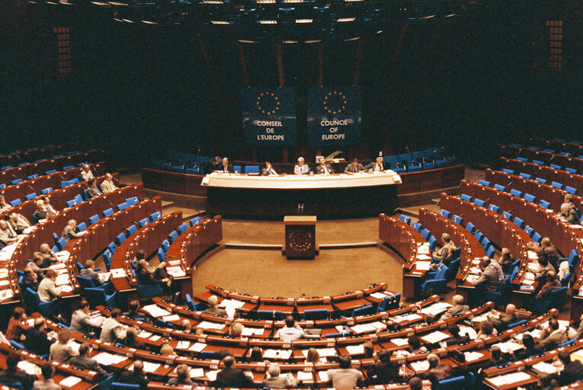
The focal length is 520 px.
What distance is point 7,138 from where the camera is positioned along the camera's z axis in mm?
20750

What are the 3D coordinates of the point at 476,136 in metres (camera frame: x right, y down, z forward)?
(8.08, -2.55, 22.80)

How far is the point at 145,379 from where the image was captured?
630 centimetres

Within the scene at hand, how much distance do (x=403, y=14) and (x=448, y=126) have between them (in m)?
8.77

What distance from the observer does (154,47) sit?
1912 centimetres

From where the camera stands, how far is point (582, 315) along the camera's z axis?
25.1 feet

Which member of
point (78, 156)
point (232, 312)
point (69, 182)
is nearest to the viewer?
point (232, 312)

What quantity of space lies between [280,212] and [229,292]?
6723mm

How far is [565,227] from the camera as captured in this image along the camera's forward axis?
11945 mm

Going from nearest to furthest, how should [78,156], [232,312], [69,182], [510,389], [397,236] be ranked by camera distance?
[510,389]
[232,312]
[397,236]
[69,182]
[78,156]

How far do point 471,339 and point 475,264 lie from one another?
3.13 meters

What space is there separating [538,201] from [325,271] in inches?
280

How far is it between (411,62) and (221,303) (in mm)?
13094

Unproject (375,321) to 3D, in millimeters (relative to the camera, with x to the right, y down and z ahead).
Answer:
(1395, 2098, 8688)

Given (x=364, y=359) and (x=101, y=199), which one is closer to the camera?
(x=364, y=359)

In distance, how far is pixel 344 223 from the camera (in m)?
16.1

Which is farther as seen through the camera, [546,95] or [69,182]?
[546,95]

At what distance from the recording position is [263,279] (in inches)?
479

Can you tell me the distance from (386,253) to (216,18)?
26.2 feet

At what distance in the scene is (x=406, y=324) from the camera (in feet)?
27.5

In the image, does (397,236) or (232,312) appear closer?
(232,312)

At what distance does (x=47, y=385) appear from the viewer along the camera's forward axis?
236 inches

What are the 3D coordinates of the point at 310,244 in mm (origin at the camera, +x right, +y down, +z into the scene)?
(488, 1278, 13375)
